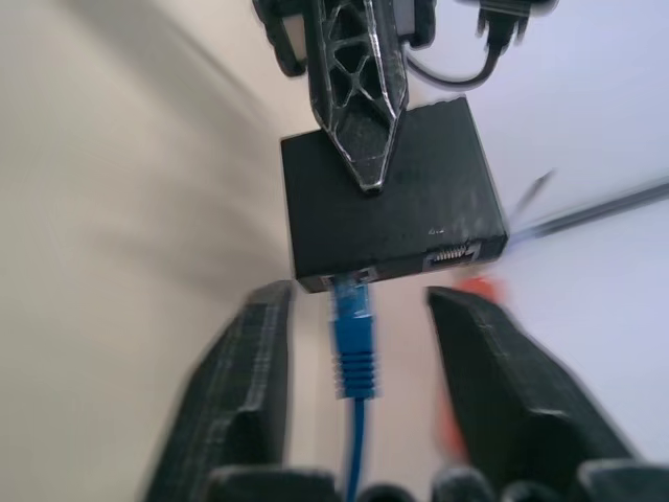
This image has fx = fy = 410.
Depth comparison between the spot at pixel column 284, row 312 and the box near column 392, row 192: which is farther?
Of the spot at pixel column 284, row 312 and the box near column 392, row 192, the one sitting further away is the box near column 392, row 192.

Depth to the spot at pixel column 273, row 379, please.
Seen from the camera, the spot at pixel column 273, row 379 lies at a depth of 2.7 in.

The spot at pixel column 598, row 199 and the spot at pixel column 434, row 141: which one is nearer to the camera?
Measured from the camera, the closer of the spot at pixel column 598, row 199 and the spot at pixel column 434, row 141 is the spot at pixel column 434, row 141.

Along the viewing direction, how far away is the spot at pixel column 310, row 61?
From the viewpoint of this photo, the spot at pixel column 310, row 61 is 4.9 in away.

